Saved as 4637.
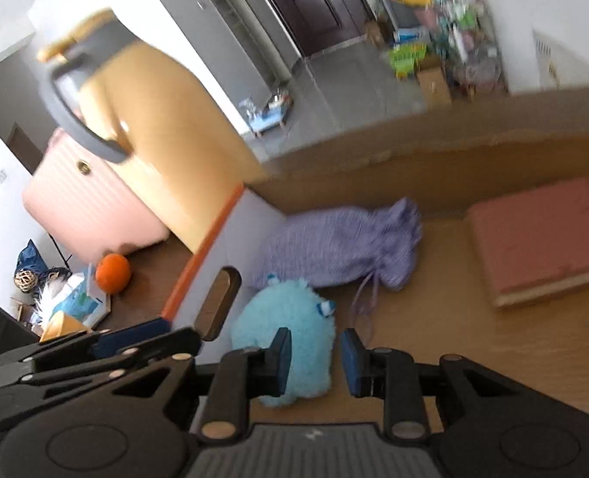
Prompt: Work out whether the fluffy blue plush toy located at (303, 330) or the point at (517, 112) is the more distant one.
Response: The point at (517, 112).

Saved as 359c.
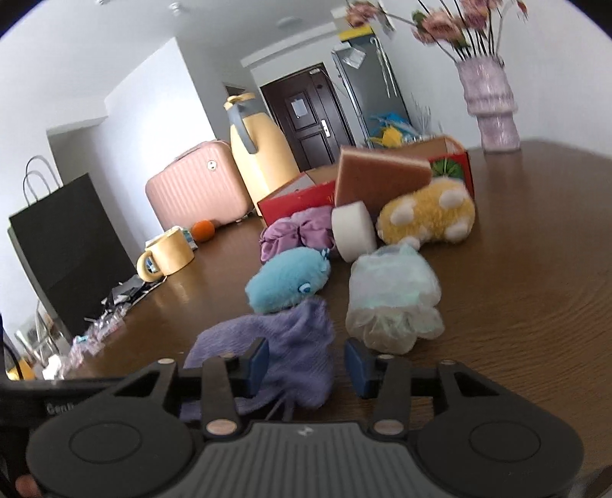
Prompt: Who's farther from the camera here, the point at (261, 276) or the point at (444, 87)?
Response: The point at (444, 87).

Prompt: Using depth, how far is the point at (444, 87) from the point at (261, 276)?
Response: About 1.709 m.

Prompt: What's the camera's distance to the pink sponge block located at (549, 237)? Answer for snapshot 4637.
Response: About 0.150 m.

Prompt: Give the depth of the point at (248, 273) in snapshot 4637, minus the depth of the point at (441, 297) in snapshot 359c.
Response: 0.082 m.

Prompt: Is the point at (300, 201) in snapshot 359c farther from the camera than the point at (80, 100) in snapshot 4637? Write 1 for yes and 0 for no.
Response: 1

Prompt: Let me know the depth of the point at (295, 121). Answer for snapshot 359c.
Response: About 4.438 m.

